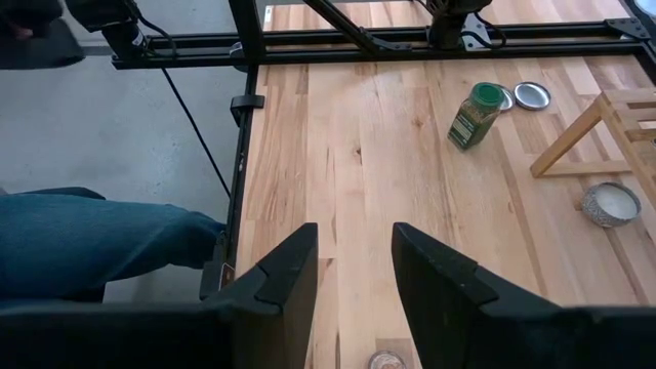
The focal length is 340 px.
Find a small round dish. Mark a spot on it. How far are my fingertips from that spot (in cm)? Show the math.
Where the fingertips would meet: pixel (357, 241), depth ≈ 10.9 cm
Small round dish: pixel (531, 93), depth ≈ 58.4 cm
Ahead = object depth − fingertip depth = 58.4 − 10.9 = 47.5 cm
Right of the fingertips ≈ 35.3 cm
Down from the fingertips ≈ -17.7 cm
Total distance = √(ahead² + right² + down²) = √(47.5² + 35.3² + (-17.7)²) = 61.8 cm
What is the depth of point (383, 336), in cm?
41.1
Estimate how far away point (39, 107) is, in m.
1.584
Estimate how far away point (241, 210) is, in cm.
50.0
